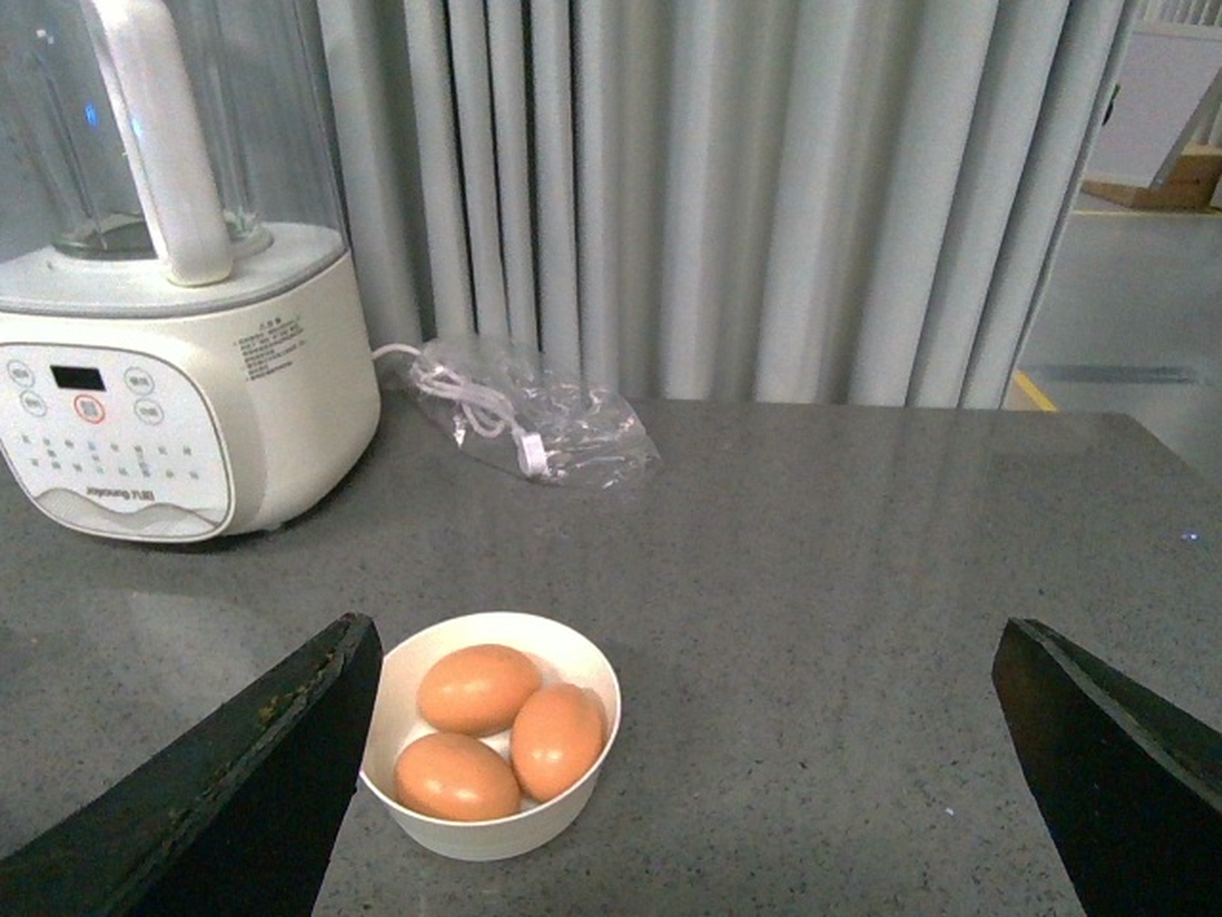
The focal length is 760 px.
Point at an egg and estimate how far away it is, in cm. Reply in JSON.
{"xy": [558, 736], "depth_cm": 32.9}
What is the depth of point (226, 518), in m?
0.479
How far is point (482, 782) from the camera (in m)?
0.310
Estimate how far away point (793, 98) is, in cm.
61.4
